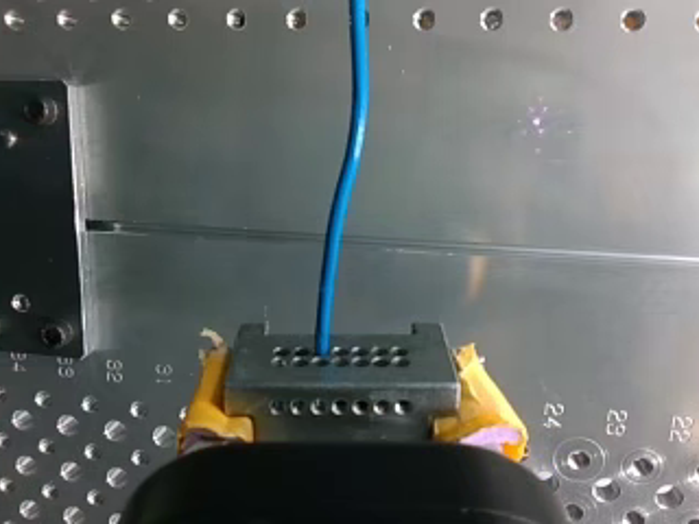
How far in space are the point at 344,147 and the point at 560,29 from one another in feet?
0.240

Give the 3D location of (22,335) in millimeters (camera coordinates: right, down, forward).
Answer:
(-123, 28, 244)

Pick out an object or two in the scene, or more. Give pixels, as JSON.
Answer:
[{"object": "blue cable", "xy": [350, 186]}]

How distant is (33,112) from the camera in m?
0.226

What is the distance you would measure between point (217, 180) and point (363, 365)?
0.120 m

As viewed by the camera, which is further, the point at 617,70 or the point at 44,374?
the point at 44,374

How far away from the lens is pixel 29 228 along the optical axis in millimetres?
236

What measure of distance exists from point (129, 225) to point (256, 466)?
0.170 metres

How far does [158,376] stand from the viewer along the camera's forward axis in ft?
0.799

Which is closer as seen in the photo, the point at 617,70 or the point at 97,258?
the point at 617,70

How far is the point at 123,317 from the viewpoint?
241 millimetres

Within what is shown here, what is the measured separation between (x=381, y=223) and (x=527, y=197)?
0.047 metres

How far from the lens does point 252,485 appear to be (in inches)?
3.10

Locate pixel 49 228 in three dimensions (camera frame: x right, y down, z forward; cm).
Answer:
(-10.8, -1.2, 23.4)

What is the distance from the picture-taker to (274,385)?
120 millimetres

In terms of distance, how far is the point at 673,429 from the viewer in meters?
0.217

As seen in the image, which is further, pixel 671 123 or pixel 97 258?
pixel 97 258

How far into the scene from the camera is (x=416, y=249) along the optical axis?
219 millimetres
